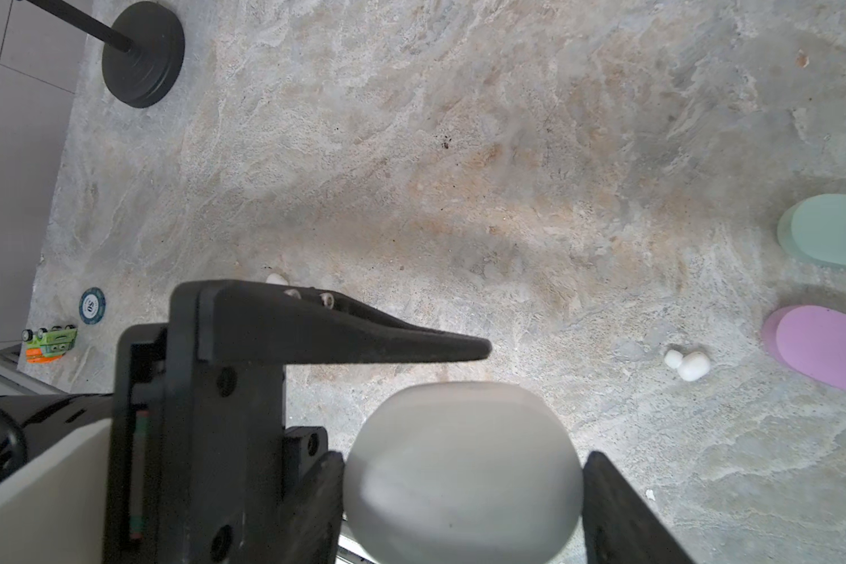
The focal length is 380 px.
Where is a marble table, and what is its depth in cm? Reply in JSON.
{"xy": [520, 95], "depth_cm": 32.3}
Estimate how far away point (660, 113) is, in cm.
29.0
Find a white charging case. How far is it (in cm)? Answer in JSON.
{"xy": [462, 466], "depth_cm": 7.8}
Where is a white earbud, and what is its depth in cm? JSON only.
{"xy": [686, 362], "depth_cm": 26.3}
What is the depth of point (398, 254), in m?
0.344
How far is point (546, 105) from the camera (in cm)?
31.5
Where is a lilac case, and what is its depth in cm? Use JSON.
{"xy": [833, 349], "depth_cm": 22.8}
